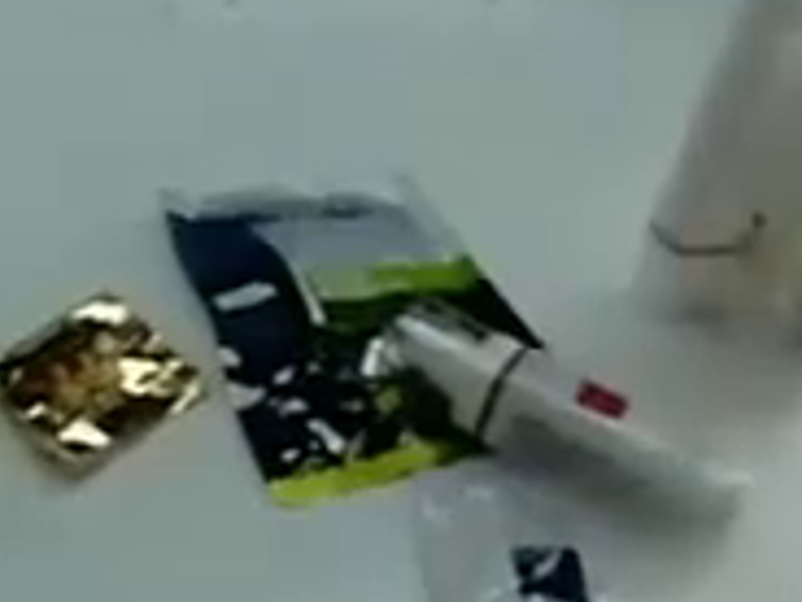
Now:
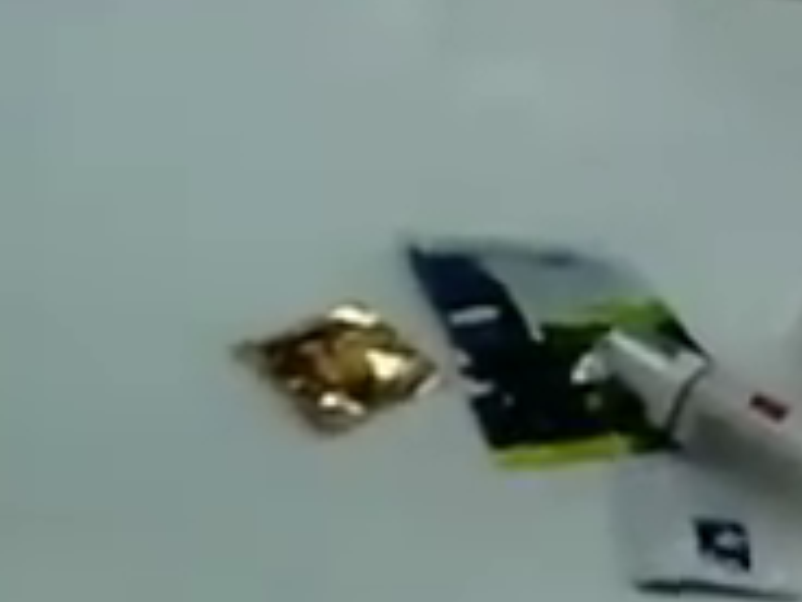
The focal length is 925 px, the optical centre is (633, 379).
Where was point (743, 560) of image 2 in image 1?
[575, 598]
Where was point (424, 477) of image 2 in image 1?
[186, 524]
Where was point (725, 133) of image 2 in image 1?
[550, 40]
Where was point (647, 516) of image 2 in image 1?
[457, 553]
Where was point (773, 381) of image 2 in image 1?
[605, 362]
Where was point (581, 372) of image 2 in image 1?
[372, 364]
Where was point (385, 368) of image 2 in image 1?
[137, 380]
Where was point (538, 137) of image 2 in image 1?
[334, 59]
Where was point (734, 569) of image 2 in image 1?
out of view
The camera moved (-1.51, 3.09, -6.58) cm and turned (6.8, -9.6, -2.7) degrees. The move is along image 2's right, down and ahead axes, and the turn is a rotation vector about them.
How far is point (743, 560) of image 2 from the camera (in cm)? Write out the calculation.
Same point in image 1: (575, 598)
Lens distortion: small
Corrected for the turn = (575, 598) rotated by (-6.8, 9.6, 2.7) degrees = (718, 719)
Parallax in y = 719 - 560 = 159 px
Pixels from centre = 719 - 379 = 340 px
Depth = (focal length * move down - pixels from centre * move ahead) / parallax = (925 * 3.09 - 340 * (-6.58)) / 159 = (2858.25 - (-2237.2)) / 159 = 5095.45 / 159 = 32.0 cm
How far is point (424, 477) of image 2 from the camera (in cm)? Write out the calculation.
Same point in image 1: (186, 524)
Lens distortion: too large to triangulate
Depth ~ 31.3 cm
